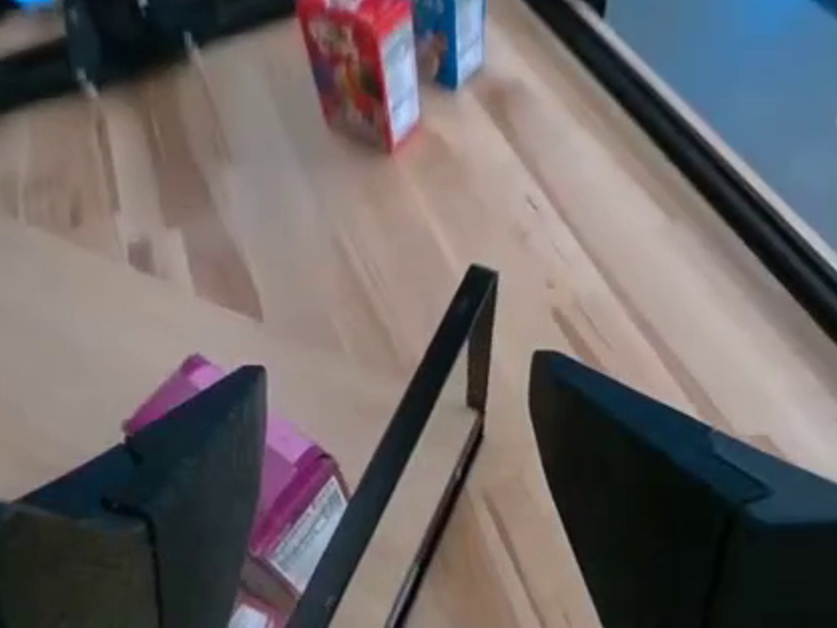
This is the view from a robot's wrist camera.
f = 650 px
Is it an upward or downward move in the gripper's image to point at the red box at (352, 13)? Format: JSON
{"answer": "up"}

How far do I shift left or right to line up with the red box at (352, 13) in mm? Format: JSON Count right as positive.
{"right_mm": -3}

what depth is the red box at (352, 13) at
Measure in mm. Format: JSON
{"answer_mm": 440}

